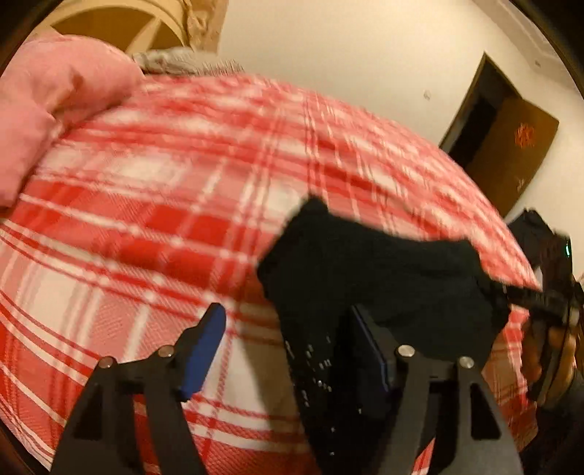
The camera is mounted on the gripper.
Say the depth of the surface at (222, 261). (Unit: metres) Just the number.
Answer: 0.154
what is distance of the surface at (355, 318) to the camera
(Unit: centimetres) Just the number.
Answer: 9.8
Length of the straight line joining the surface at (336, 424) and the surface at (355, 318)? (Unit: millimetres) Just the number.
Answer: 54
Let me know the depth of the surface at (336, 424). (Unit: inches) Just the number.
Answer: 3.1
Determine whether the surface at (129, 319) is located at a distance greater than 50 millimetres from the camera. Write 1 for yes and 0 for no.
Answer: 1
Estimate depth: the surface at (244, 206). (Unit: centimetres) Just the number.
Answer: 19.8
